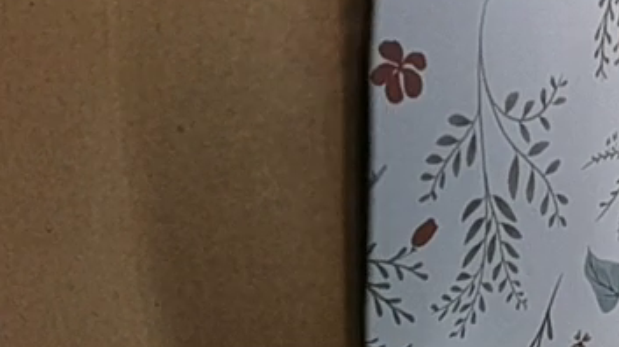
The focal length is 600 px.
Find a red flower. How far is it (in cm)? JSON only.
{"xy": [400, 72], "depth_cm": 15.7}
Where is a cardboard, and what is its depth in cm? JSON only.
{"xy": [72, 72], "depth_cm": 11.0}
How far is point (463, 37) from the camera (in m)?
0.162
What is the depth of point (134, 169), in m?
0.119
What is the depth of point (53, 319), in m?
0.125
